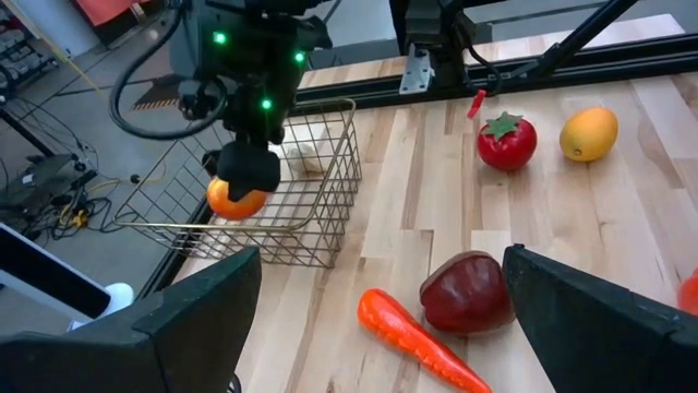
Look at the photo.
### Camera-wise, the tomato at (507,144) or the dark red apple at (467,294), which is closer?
the dark red apple

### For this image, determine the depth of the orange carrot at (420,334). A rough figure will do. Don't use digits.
thirty-three centimetres

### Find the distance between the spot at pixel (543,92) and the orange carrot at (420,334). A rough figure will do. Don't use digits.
forty-four centimetres

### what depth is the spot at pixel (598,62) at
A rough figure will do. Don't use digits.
fifty-five centimetres

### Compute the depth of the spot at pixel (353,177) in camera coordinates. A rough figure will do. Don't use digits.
fifty-four centimetres

